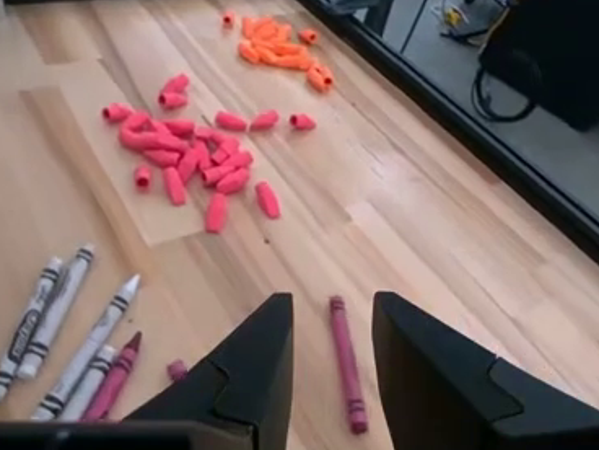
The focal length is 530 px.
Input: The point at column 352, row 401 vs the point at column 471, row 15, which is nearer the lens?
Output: point at column 352, row 401
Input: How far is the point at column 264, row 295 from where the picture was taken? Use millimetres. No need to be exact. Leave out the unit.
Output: 309
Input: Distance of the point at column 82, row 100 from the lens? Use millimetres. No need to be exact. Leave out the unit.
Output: 395
